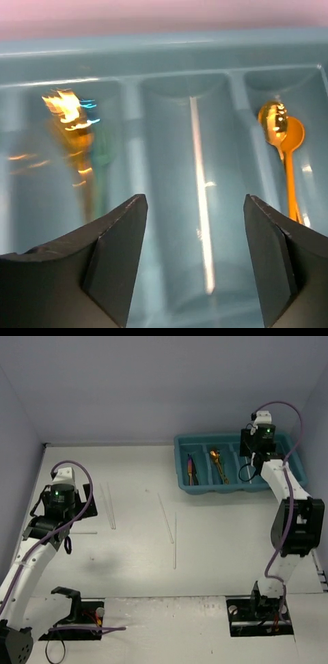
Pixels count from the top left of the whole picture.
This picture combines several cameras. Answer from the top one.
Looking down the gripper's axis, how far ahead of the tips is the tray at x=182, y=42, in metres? about 0.190 m
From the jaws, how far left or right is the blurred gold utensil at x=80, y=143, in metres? 0.129 m to the left
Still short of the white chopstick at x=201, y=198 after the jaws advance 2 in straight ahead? yes
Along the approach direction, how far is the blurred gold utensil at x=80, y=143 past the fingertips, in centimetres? about 13.2 cm
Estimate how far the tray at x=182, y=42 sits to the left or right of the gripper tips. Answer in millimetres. 13 mm to the left
